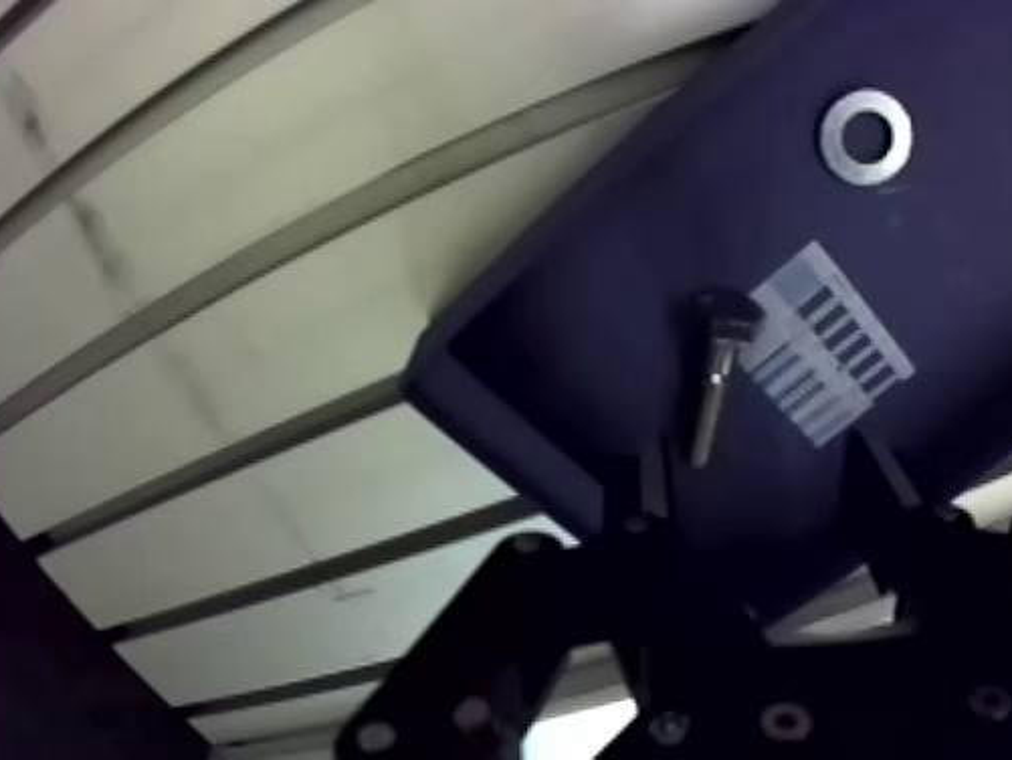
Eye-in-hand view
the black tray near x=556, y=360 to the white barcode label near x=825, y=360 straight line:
7.1 centimetres
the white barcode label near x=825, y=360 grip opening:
3.5 centimetres
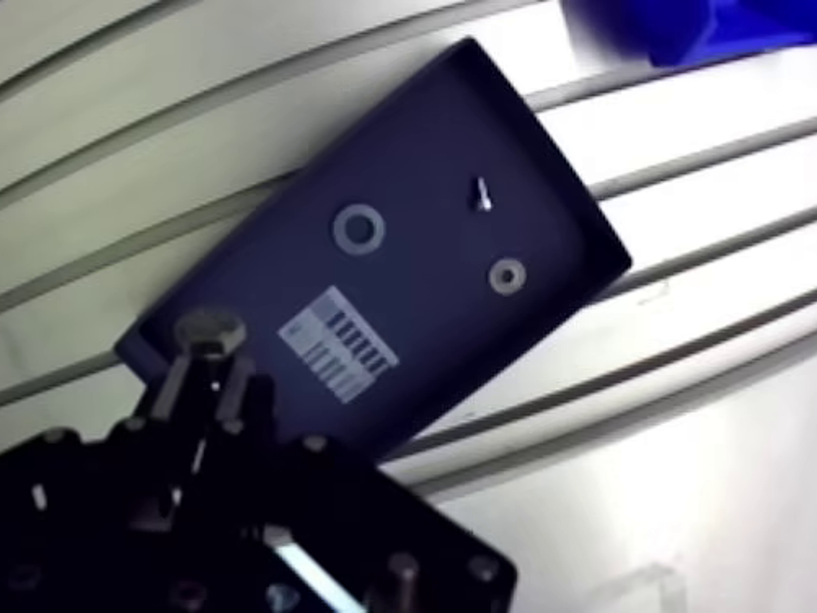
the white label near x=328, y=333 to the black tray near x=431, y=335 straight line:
4.9 centimetres
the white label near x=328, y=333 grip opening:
3.5 centimetres
